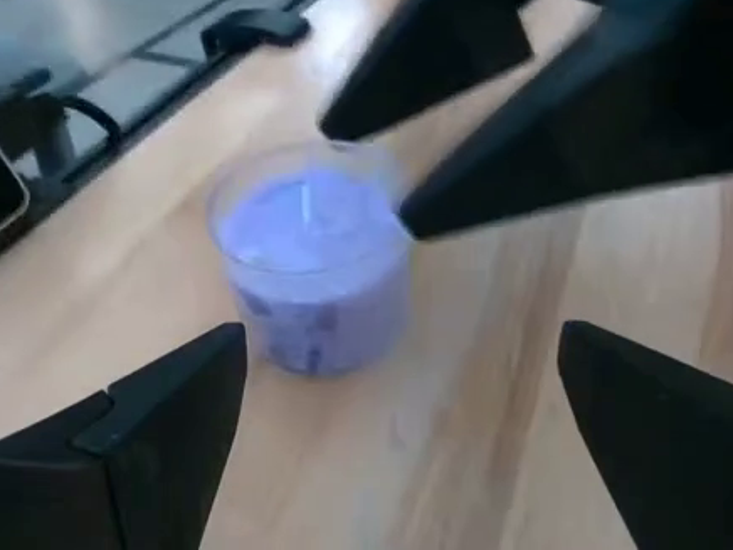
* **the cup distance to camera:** 0.135m
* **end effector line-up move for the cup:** 0.021m left; 0.012m up
